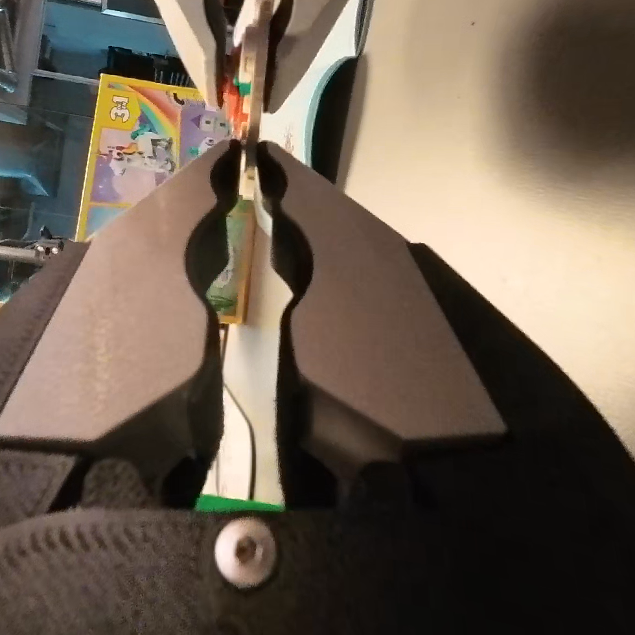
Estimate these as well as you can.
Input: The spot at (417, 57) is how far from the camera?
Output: 18.6 cm
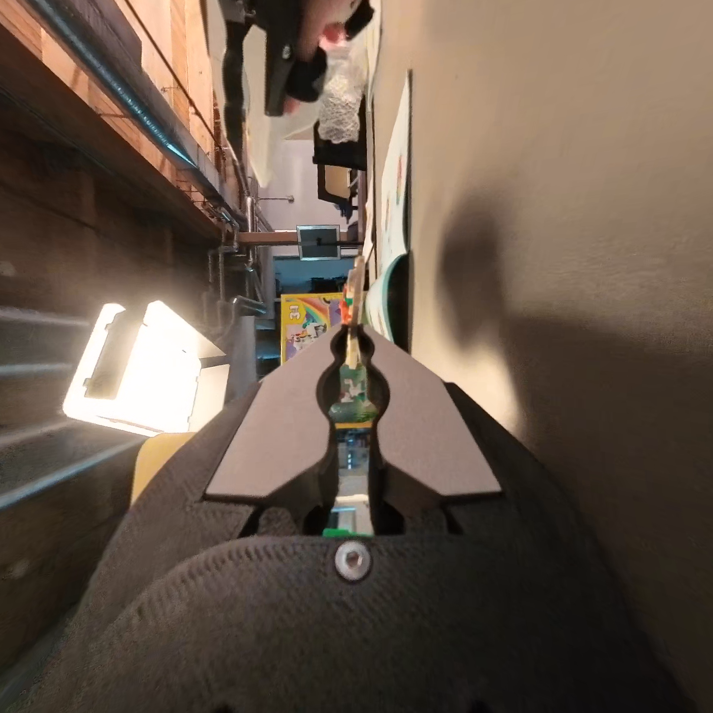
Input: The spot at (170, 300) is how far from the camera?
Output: 395.3 cm
